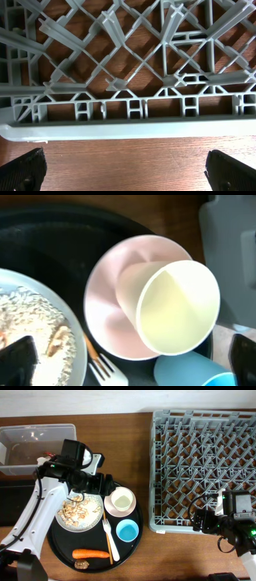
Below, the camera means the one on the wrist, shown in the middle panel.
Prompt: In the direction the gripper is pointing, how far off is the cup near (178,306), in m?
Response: 0.099 meters.

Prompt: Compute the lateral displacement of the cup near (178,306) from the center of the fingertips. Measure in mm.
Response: 42 millimeters to the right.

